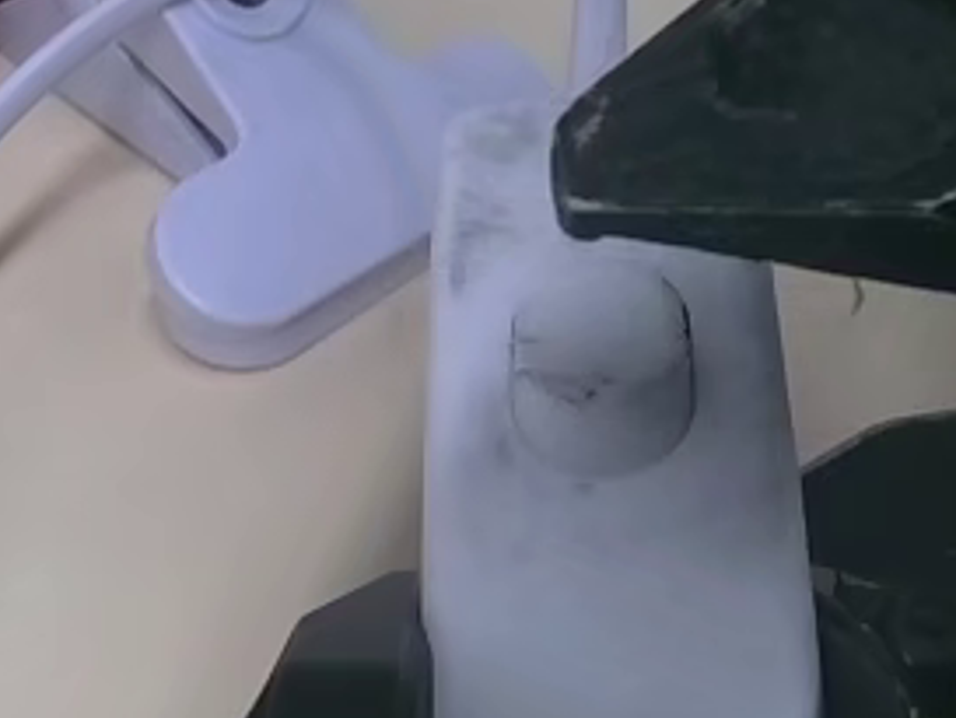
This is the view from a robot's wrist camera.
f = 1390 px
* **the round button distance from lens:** 86 mm
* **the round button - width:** 11 mm
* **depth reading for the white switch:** 82 mm
